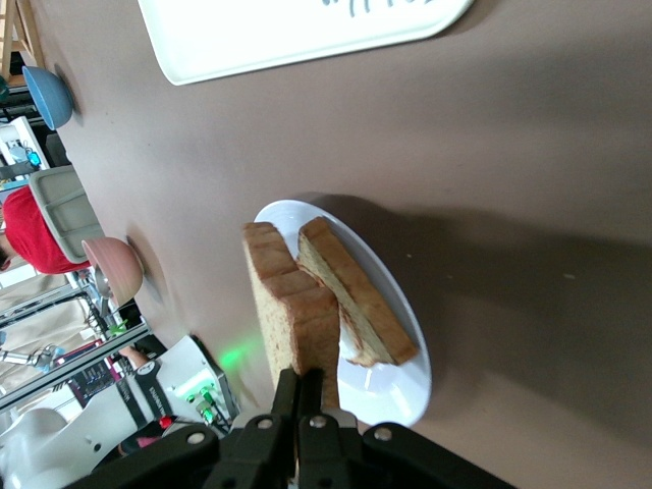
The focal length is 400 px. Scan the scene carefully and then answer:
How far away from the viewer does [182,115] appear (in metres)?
0.471

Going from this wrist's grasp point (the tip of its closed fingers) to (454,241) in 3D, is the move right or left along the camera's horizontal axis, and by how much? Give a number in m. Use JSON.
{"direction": "right", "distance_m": 0.090}

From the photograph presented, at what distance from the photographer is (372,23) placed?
0.225 meters

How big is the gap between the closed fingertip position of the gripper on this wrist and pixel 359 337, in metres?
0.129

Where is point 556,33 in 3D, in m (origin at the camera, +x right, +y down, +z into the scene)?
(0.096, -0.090, 0.164)

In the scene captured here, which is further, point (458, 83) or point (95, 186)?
point (95, 186)

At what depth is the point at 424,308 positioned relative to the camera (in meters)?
0.293

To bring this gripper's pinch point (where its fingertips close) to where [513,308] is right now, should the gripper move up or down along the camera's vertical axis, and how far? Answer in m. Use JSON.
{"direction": "up", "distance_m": 0.023}

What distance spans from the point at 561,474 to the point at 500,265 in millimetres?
152

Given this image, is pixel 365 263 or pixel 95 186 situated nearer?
pixel 365 263

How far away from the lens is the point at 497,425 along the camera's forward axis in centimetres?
28.5

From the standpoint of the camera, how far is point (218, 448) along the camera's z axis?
11.1 centimetres

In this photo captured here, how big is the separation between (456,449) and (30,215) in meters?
2.025

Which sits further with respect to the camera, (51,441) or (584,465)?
(51,441)

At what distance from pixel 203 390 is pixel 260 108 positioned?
691 millimetres

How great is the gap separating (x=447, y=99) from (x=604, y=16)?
0.246ft

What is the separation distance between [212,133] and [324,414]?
0.379 meters

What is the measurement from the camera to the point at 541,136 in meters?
0.185

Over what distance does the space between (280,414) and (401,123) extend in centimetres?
18.4

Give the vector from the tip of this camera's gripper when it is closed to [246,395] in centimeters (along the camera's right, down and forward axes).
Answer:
(-15.5, 24.2, 62.7)

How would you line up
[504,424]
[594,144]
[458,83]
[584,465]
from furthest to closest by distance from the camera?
[504,424]
[584,465]
[458,83]
[594,144]

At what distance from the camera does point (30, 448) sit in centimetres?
70.4

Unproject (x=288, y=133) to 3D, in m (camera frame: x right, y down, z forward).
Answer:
(-0.033, -0.094, 0.331)

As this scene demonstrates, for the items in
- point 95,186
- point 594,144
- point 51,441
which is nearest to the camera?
point 594,144

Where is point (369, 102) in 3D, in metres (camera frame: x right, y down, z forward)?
(0.026, -0.093, 0.254)

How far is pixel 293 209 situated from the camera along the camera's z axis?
31.0 cm

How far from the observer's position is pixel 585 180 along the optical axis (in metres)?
0.179
